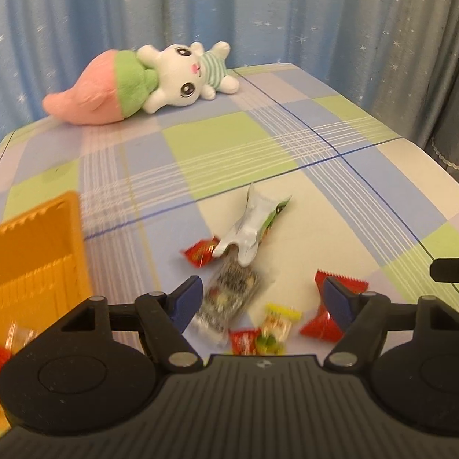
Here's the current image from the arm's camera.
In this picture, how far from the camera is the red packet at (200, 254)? 0.253 m
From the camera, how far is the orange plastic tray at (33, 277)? 0.228 m
